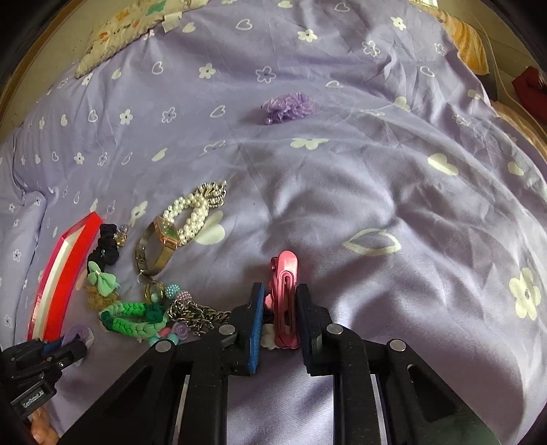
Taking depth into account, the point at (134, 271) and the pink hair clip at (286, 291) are 6.6 in apart.
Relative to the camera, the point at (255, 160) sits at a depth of 8.8 in.
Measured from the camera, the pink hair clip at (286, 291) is 4.7 in away.
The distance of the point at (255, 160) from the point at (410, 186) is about 6.4 in.
